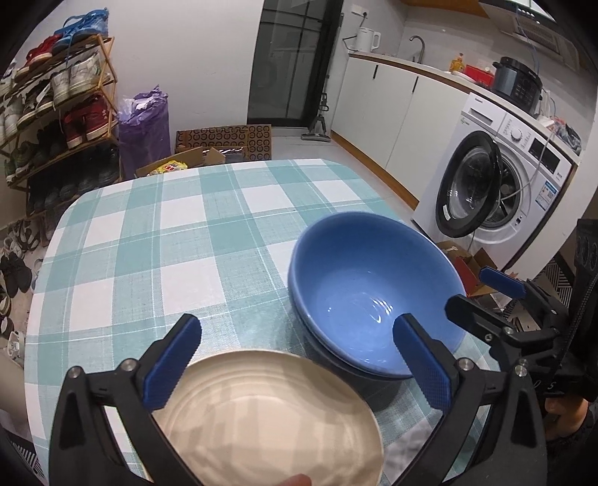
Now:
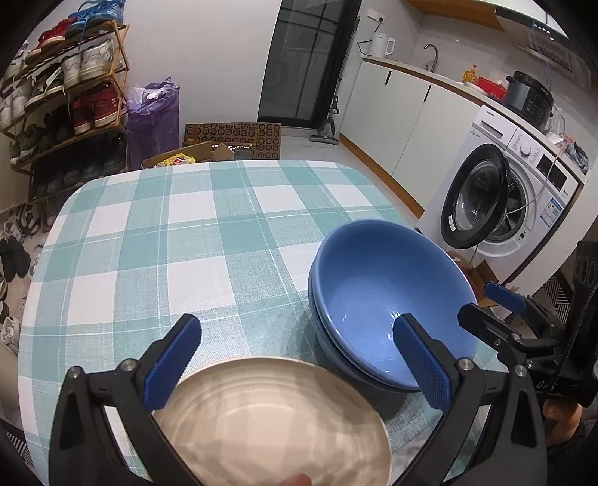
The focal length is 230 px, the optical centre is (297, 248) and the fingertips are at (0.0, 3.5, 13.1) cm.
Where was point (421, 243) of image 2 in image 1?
[405, 234]
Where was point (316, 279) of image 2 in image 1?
[293, 274]
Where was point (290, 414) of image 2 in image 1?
[279, 405]
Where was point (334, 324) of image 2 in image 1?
[313, 319]
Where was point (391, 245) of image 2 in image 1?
[374, 237]
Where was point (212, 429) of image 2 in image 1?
[204, 423]
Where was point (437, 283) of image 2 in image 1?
[424, 274]
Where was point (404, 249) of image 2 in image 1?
[388, 240]
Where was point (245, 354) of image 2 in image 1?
[235, 349]
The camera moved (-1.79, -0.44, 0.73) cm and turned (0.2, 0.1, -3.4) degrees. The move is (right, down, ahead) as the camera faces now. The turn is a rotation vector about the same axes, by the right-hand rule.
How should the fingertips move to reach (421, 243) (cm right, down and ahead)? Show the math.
Same point in image 1: (405, 234)
Lens distortion: too large to triangulate
Depth by eye: about 22.8 cm
Right of the camera: about 13.7 cm
Down from the camera: about -0.5 cm
From the fingertips = (right, down, depth) - fingertips = (13.7, -0.5, 22.8) - (0.0, 3.5, 13.1) = (13.7, -4.0, 9.7) cm
Between the fingers? no
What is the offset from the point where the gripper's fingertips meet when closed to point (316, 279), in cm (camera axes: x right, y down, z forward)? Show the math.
Same point in image 1: (293, 274)
Lens distortion: small
With the camera's turn undone = (293, 274) rotated by (-0.2, -0.1, 3.4) degrees = (291, 275)
Parallax in x = 291 - 316 = -25 px
Pixels from centre = 291 - 297 = -6 px
Depth = (focal length * move right - pixels from centre * move ahead) / parallax = (230 * (-1.79) - (-6) * 0.73) / (-25) = (-411.7 - (-4.38)) / (-25) = -407.32 / (-25) = 16.3 cm
Right of the camera = (x - centre x) * depth / focal length = (316 - 297) * 16.3 / 230 = 1.3 cm
Down from the camera = (y - centre y) * depth / focal length = (279 - 248) * 16.3 / 230 = 2.2 cm
From the fingertips = (right, down, depth) - fingertips = (1.3, 2.2, 16.3) - (0.0, 3.5, 13.1) = (1.3, -1.3, 3.2) cm
Between the fingers? no
